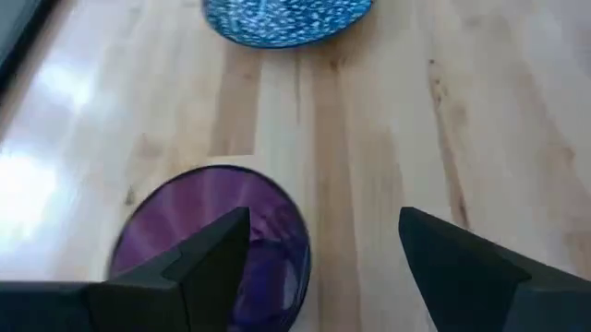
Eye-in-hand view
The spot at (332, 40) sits 33.8cm from the camera.
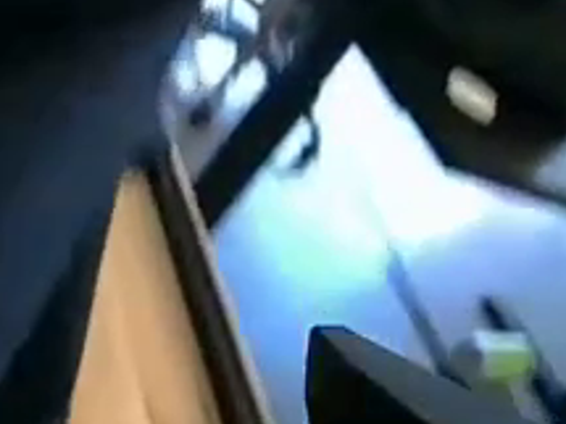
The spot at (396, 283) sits 251.5cm from the camera.
